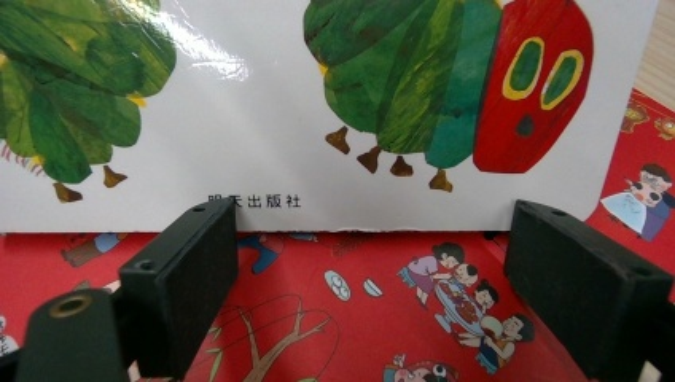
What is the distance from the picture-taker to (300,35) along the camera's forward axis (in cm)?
7.5

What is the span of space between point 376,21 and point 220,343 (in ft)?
0.284

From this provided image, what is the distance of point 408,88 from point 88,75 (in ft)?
0.238

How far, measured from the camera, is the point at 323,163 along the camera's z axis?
0.275 feet

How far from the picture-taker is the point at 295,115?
81 millimetres

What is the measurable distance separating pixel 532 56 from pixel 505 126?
0.016 meters

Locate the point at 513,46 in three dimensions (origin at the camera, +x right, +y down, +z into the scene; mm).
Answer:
(40, -33, 77)

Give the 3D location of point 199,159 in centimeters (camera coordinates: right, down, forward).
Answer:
(-3.3, -0.8, 8.3)

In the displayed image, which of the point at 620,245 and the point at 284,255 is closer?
the point at 620,245

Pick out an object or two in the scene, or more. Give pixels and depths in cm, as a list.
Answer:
- caterpillar cover [444, 88]: 7.9 cm
- red cover [351, 311]: 9.3 cm

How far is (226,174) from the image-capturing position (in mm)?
84

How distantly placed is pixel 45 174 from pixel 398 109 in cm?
8.7

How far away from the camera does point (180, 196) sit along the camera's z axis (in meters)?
0.085

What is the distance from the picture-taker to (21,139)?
8.2cm

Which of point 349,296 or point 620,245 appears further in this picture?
point 349,296

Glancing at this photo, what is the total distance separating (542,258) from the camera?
7.5cm

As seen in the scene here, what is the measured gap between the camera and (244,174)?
8.4cm

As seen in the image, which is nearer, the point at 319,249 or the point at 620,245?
the point at 620,245
